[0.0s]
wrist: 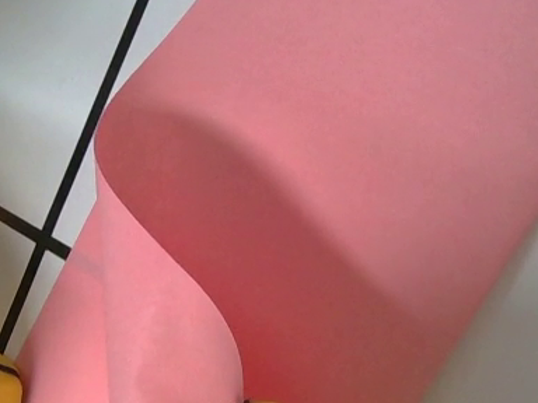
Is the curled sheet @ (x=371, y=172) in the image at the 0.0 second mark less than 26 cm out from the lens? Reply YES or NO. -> YES
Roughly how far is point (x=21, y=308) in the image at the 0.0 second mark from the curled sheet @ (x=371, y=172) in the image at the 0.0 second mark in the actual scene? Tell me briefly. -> About 10.3 cm.
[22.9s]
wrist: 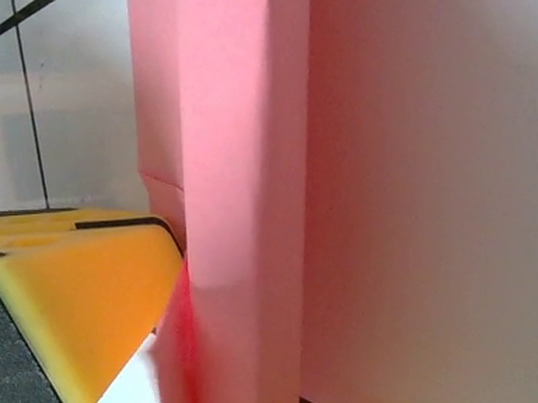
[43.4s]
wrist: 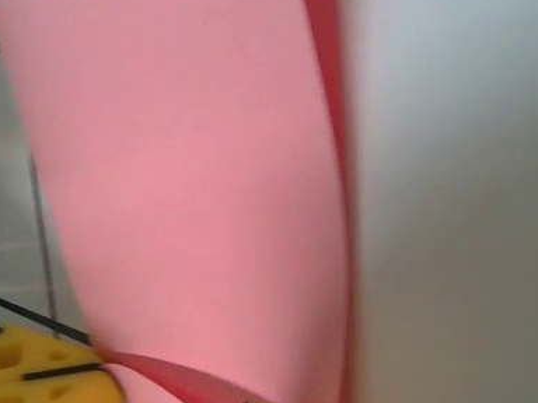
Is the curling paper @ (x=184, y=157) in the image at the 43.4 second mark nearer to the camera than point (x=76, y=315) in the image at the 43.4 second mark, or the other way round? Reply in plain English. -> Going with the curling paper @ (x=184, y=157) in the image at the 43.4 second mark.
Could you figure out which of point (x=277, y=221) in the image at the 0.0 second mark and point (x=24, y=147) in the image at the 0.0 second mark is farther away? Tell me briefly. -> Probably point (x=24, y=147) in the image at the 0.0 second mark.
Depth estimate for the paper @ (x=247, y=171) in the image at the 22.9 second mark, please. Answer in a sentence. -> The paper @ (x=247, y=171) in the image at the 22.9 second mark sits about 6.7 cm away.
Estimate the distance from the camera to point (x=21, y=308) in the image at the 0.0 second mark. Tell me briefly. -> Somewhere near 15.0 cm.
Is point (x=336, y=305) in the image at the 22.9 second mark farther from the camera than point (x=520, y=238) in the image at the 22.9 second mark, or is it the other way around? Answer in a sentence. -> That's point (x=336, y=305) in the image at the 22.9 second mark.
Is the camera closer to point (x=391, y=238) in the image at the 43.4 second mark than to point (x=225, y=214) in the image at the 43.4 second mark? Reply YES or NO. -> YES
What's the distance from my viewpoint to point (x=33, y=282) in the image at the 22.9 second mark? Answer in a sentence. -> It's roughly 9.7 cm from the lens.
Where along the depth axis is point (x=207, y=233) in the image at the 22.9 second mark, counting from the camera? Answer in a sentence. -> The camera is 7.0 cm from point (x=207, y=233) in the image at the 22.9 second mark.
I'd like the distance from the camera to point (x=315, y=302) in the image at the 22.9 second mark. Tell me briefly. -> Roughly 10.3 cm from the viewpoint.
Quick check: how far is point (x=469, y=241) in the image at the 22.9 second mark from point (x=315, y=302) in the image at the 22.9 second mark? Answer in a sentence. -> It's about 3.5 cm.
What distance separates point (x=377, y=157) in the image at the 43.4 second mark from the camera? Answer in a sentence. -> I'd estimate 8.4 cm.
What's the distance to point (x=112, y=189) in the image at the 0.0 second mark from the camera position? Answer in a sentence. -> The depth is 13.7 cm.
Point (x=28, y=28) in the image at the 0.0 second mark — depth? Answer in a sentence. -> It's 16.2 cm away.
